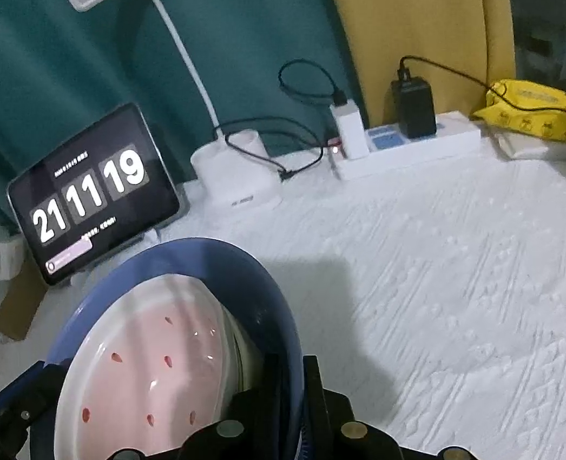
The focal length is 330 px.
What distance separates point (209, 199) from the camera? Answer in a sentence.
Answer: The camera is 423 mm from point (209, 199).
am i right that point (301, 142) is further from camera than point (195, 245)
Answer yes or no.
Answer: Yes.
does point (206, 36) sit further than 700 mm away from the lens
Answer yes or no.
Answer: No.
